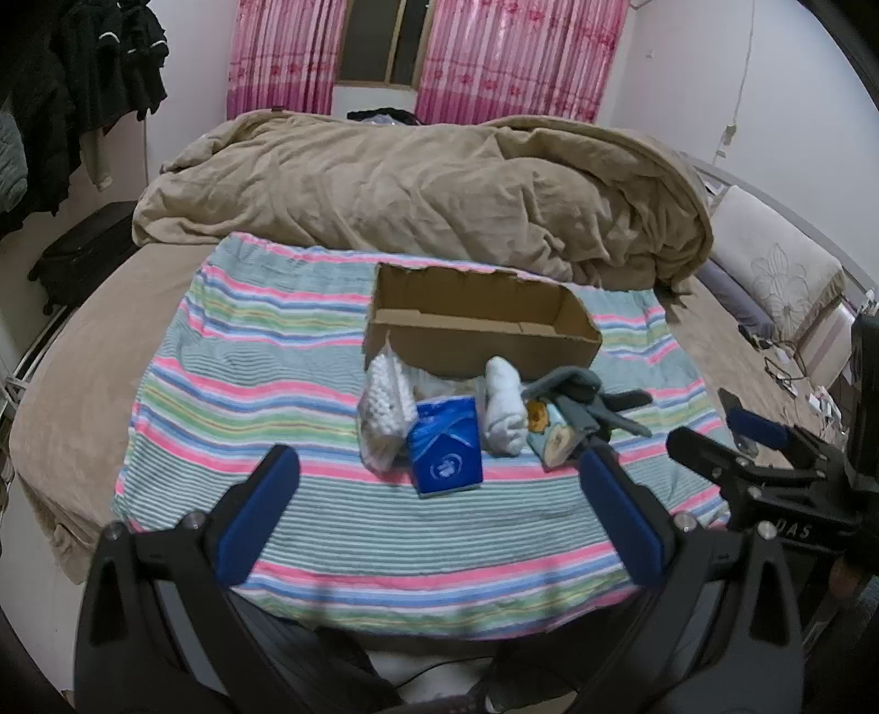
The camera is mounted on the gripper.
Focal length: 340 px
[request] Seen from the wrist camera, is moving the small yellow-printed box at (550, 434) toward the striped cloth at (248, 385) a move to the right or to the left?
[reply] left
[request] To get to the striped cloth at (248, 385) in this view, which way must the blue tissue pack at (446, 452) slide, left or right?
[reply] left
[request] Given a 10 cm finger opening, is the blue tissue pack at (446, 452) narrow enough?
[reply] yes
